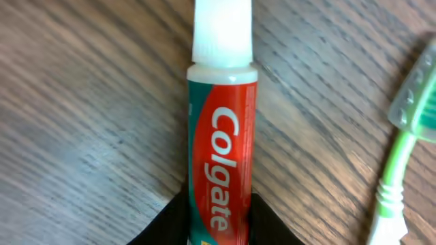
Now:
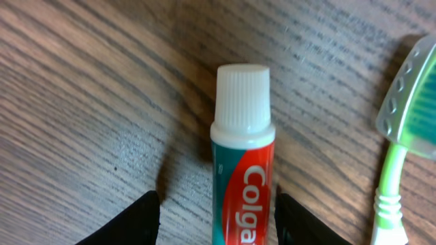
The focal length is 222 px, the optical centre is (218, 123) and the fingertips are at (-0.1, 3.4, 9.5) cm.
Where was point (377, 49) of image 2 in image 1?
[397, 41]
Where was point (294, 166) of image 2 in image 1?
[306, 152]
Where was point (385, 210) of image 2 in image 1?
[387, 199]
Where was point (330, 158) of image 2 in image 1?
[341, 146]
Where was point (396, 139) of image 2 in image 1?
[410, 127]
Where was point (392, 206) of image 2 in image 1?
[395, 196]
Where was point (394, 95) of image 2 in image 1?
[410, 87]
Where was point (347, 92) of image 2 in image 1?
[366, 81]
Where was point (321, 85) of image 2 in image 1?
[343, 71]
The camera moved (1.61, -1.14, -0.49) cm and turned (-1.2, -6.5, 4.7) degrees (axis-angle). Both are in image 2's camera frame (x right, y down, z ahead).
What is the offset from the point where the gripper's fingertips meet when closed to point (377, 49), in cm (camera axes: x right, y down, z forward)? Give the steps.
Match in image 1: (397, 41)
Lens distortion: small
Corrected for the turn = (397, 41) rotated by (1.2, 6.5, -4.7) degrees = (436, 9)
Disparity in x = 436 - 377 = 59 px
Pixels from centre = 436 - 218 = 218 px
Depth = (focal length × move right - pixels from centre × move ahead) / disparity = (222 × 1.61 - 218 × (-0.49)) / 59 = (357.42 - (-106.82)) / 59 = 464.24 / 59 = 7.9 cm
Right of the camera = (x - centre x) × depth / focal length = (377 - 218) × 7.9 / 222 = 5.7 cm
Down from the camera = (y - centre y) × depth / focal length = (49 - 123) × 7.9 / 222 = -2.6 cm
From the fingertips = (right, down, depth) - fingertips = (5.7, -2.6, 7.9) - (-0.1, 3.4, 9.5) = (5.8, -6.0, -1.6) cm
If I closed now, would that point be between the fingertips? no
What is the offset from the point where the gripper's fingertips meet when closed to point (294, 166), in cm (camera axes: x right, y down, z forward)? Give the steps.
Match in image 1: (306, 152)
Lens distortion: small
Corrected for the turn = (306, 152) rotated by (1.2, 6.5, -4.7) degrees = (338, 140)
Disparity in x = 338 - 294 = 44 px
Pixels from centre = 338 - 218 = 120 px
Depth = (focal length × move right - pixels from centre × move ahead) / disparity = (222 × 1.61 - 120 × (-0.49)) / 44 = (357.42 - (-58.8)) / 44 = 416.22 / 44 = 9.5 cm
Right of the camera = (x - centre x) × depth / focal length = (294 - 218) × 9.5 / 222 = 3.3 cm
Down from the camera = (y - centre y) × depth / focal length = (166 - 123) × 9.5 / 222 = 1.8 cm
From the fingertips = (right, down, depth) - fingertips = (3.3, 1.8, 9.5) - (-0.1, 3.4, 9.5) = (3.4, -1.6, 0.0) cm
If I closed now, would that point be between the fingertips? maybe
